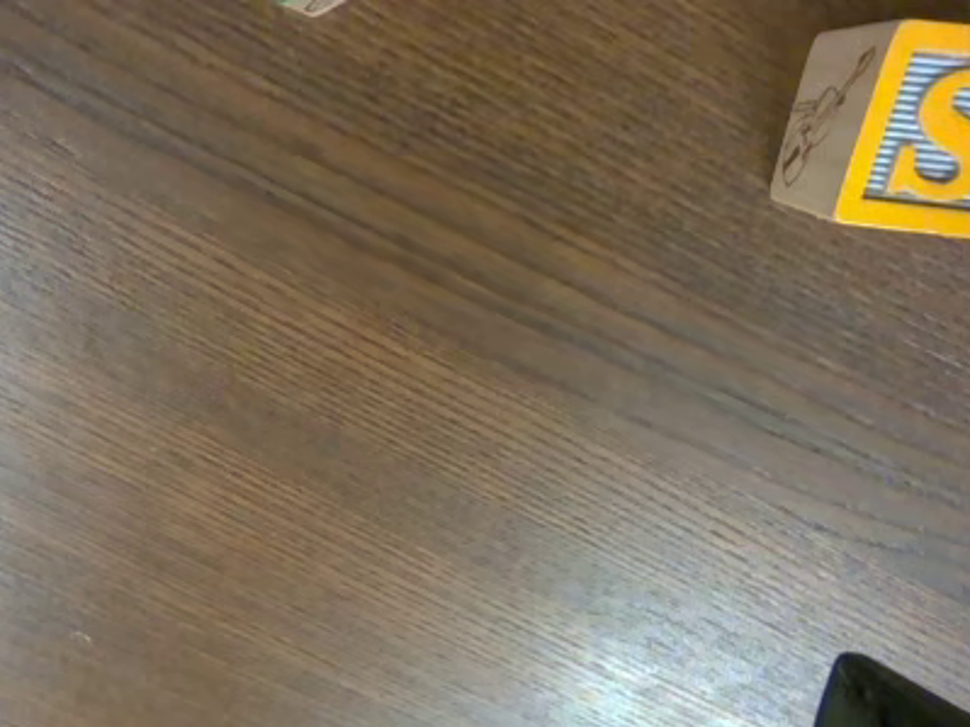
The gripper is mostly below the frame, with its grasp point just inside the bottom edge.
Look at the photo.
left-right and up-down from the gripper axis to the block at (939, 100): 3 in to the right, 3 in up
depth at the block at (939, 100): 5 in
